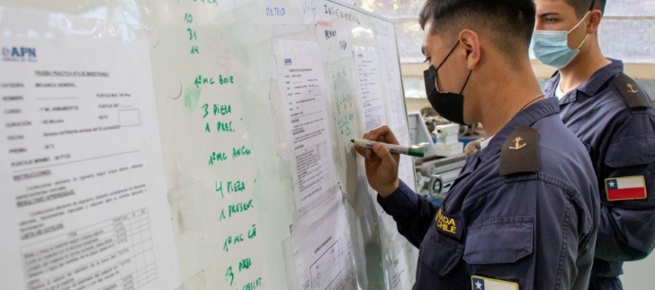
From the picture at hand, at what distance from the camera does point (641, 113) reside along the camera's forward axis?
58.0 inches

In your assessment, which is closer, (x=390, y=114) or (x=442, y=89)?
(x=442, y=89)

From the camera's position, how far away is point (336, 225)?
1.18 meters

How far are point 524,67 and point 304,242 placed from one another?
2.38ft

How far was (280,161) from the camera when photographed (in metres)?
0.94

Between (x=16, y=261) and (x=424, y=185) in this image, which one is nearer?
(x=16, y=261)

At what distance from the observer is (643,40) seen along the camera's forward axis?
4478 millimetres

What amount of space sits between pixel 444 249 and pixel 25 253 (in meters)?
0.83

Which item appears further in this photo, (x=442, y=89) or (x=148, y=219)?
(x=442, y=89)

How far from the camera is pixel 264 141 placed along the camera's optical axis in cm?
90

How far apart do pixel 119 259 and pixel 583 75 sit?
1865 mm

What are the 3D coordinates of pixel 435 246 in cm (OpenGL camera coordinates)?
(27, -25, -103)

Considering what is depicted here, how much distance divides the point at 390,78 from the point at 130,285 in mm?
1366

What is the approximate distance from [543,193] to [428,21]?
0.62 m

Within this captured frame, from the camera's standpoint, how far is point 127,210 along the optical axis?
59 cm

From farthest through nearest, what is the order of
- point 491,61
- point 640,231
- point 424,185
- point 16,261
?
1. point 424,185
2. point 640,231
3. point 491,61
4. point 16,261

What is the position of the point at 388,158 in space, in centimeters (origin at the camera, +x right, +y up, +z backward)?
(20, -5, -134)

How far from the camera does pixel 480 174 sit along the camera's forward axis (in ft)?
3.12

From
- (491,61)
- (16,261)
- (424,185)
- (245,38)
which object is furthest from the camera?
(424,185)

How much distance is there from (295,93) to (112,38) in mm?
490

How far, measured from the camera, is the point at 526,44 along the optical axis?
111 centimetres

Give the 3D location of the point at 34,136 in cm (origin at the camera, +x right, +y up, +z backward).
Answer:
(-35, 1, -49)

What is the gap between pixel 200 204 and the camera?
722mm
